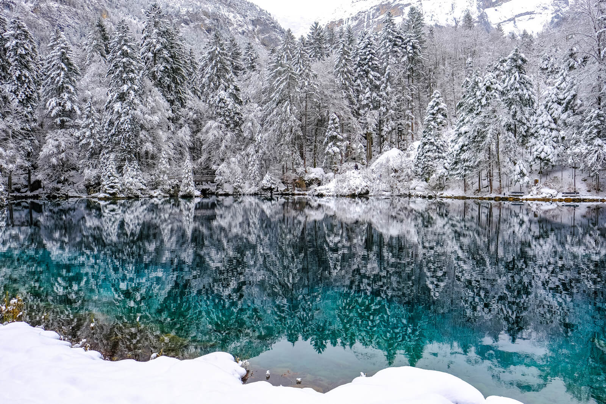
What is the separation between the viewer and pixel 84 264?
1280cm

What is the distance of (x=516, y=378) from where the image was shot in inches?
220

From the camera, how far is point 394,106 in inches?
1924

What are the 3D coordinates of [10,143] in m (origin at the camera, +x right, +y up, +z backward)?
(-25.80, 5.17, -31.80)

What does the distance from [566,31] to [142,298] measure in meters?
34.8

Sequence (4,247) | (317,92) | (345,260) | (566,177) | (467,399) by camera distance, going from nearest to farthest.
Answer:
(467,399) < (345,260) < (4,247) < (566,177) < (317,92)

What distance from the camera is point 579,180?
35.5m

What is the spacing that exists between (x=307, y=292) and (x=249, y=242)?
705 centimetres

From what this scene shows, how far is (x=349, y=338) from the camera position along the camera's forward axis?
7.12 meters

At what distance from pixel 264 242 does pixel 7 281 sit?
8.98 metres

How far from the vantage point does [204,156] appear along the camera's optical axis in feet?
151

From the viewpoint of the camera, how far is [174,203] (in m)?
36.0

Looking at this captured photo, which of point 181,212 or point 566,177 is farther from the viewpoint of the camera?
point 566,177

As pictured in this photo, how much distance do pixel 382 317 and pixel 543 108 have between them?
38.6 metres

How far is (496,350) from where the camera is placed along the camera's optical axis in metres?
6.46

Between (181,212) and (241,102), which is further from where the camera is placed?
(241,102)

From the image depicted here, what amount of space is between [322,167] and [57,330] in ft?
138

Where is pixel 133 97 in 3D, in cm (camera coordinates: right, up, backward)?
(-1849, 1139, -3947)

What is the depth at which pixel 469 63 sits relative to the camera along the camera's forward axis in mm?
57781

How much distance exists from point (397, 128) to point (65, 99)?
42059 millimetres

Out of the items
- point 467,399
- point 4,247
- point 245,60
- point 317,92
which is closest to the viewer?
point 467,399

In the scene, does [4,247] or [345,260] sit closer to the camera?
[345,260]

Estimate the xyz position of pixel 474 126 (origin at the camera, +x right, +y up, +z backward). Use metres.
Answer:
(17.16, 7.56, -36.22)
